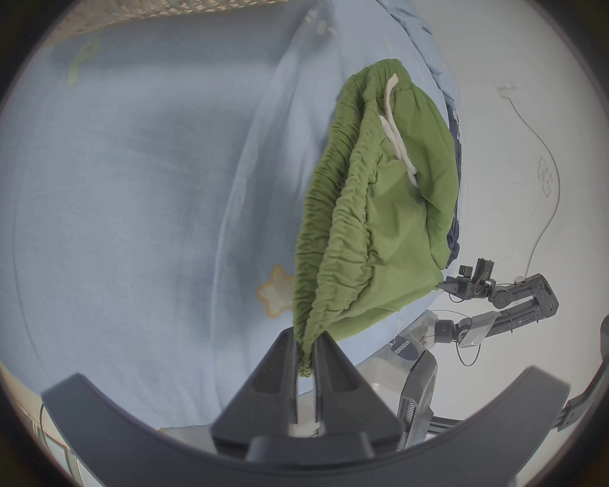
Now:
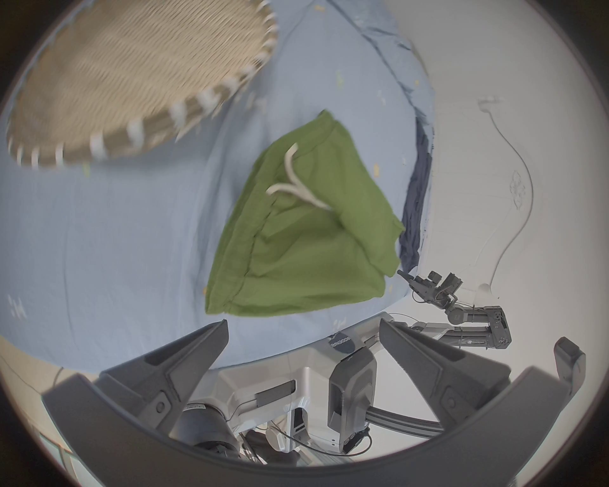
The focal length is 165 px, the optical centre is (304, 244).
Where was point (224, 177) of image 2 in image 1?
[300, 97]
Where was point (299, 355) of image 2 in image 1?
[369, 369]
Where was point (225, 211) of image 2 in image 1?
[302, 148]
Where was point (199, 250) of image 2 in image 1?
[255, 212]
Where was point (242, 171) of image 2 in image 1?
[323, 97]
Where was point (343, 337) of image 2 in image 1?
[403, 341]
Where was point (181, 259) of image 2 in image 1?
[217, 229]
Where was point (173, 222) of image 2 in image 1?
[206, 149]
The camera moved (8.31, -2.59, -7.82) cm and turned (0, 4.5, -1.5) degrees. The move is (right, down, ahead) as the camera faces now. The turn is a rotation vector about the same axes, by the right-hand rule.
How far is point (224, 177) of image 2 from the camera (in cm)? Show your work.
Match in image 1: (300, 97)
Lens distortion: too large to triangulate
Depth: about 16.8 cm
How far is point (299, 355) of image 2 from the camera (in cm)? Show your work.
Match in image 1: (369, 369)
Lens distortion: too large to triangulate
Depth: about 29.1 cm
